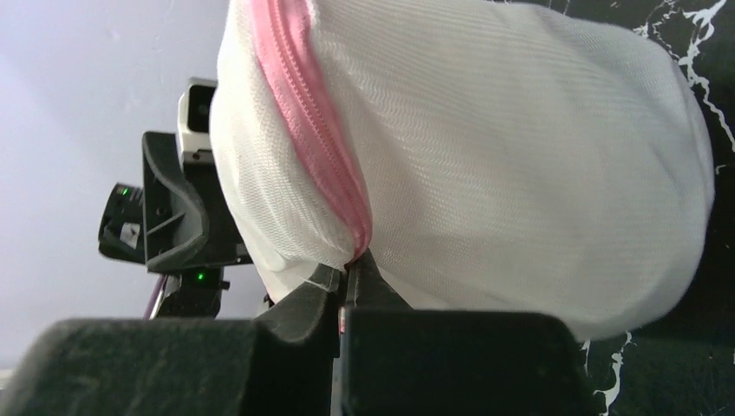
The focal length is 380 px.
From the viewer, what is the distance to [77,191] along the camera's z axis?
641 millimetres

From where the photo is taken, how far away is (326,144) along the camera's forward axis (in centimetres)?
10.8

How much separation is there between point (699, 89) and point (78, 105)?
0.791m

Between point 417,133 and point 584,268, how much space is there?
84 mm

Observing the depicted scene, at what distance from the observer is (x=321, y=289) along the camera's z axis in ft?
0.318

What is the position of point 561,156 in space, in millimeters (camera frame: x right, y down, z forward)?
(70, -20, 136)

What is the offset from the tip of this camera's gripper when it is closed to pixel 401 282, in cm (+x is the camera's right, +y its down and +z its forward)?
(2.1, 1.0, -0.4)

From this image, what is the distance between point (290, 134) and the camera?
107 mm

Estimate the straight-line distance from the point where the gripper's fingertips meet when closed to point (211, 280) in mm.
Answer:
278

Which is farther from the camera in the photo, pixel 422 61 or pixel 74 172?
pixel 74 172

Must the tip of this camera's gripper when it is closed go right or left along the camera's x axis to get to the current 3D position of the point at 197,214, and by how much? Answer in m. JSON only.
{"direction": "left", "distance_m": 0.091}

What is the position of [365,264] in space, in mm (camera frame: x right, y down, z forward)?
(-1, 17, 120)

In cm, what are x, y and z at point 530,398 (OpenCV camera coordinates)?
(1.3, 1.5, 2.9)

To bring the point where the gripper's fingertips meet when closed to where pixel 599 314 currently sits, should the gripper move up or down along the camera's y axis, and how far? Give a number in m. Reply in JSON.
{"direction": "down", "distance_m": 0.024}

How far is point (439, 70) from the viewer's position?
0.415 ft

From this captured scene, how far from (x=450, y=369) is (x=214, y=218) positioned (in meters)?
0.283

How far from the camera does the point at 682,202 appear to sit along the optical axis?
141 mm

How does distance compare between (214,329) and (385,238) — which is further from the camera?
(385,238)

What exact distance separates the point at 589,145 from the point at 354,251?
0.311 ft

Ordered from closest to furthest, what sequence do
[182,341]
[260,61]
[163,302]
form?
[182,341]
[260,61]
[163,302]

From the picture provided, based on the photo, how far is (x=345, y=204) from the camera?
0.374 ft

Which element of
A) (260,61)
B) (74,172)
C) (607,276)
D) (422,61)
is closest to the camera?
(260,61)

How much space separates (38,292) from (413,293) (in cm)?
78.4

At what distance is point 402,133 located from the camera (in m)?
0.125

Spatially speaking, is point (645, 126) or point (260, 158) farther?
point (645, 126)

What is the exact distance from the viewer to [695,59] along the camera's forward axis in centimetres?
16.6
